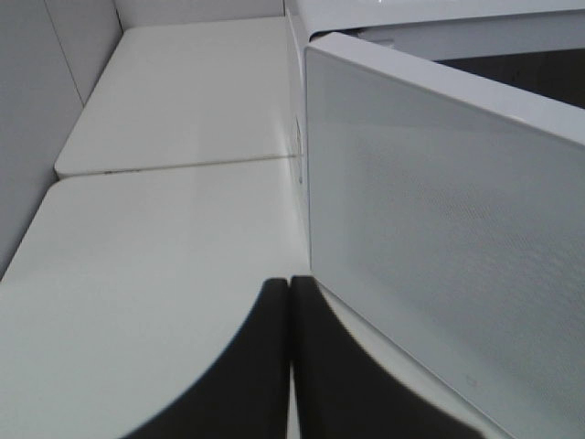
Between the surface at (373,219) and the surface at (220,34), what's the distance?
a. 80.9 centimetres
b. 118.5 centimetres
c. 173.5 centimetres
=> a. 80.9 centimetres
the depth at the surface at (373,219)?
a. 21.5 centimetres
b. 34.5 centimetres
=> b. 34.5 centimetres
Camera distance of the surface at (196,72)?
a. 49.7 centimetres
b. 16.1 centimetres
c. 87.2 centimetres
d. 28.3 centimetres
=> c. 87.2 centimetres
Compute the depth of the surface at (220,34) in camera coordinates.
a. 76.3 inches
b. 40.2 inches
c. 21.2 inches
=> b. 40.2 inches
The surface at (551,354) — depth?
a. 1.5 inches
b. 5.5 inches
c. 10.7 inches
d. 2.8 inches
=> c. 10.7 inches
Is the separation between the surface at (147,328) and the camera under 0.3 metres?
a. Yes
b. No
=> b. No
